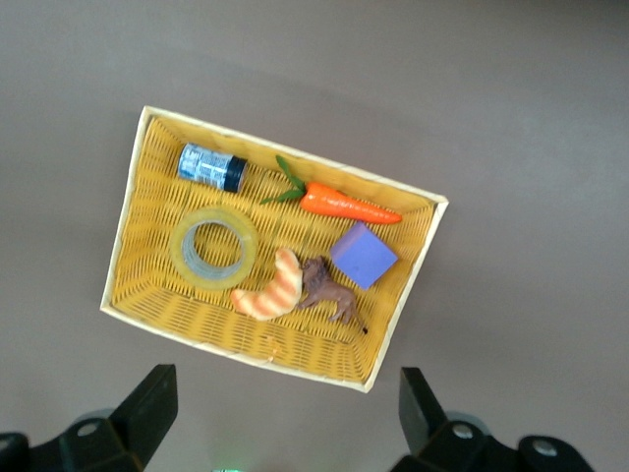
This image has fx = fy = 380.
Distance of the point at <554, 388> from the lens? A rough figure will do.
61 cm.
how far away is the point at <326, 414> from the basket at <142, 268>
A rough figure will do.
37 cm.
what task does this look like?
Probably picking items from a basket
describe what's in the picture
A top-down view of a yellow wicker basket on a plain grey surface, holding a roll of tape, a toy carrot, a toy shrimp, a brown animal figure, a purple-blue block and a small blue-labelled container, with two black gripper fingers at the bottom edge.
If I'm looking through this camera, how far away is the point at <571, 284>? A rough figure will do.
57 cm.
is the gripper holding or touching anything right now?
No, the gripper is open and not touching anything.
